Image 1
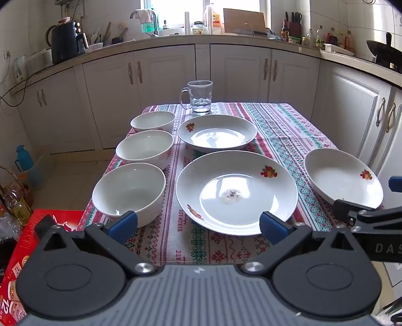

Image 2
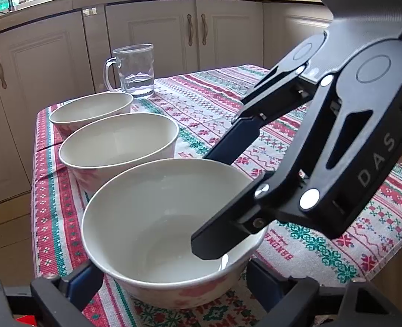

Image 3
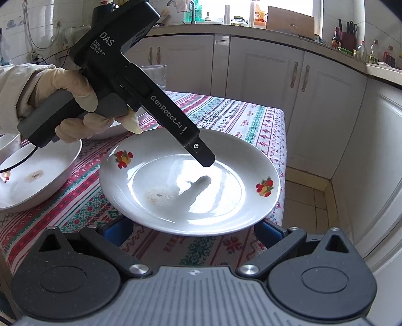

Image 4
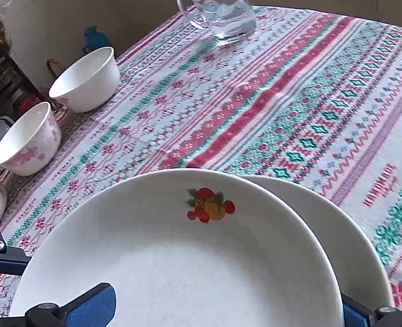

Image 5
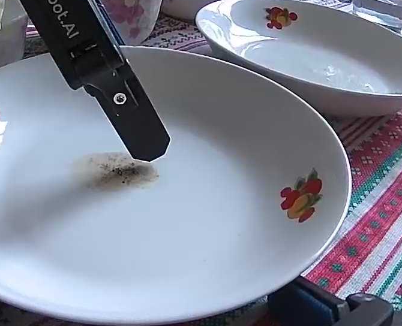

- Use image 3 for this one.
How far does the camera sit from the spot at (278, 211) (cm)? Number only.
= 16.6
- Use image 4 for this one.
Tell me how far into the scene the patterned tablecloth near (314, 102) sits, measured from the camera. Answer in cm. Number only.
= 26.6
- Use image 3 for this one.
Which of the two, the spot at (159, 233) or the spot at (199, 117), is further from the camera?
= spot at (199, 117)
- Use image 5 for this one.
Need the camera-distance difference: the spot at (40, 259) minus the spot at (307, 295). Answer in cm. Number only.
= 2.4
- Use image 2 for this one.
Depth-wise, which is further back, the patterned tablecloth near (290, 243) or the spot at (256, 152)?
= spot at (256, 152)
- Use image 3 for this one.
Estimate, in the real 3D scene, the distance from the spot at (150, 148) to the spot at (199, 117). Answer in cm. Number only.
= 19.4
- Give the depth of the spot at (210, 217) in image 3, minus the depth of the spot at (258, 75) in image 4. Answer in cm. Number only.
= -18.4
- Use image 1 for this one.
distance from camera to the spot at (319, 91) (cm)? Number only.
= 100.3
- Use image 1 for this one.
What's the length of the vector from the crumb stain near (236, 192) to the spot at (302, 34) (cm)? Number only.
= 159.1
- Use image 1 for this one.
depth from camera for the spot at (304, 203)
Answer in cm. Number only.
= 26.7
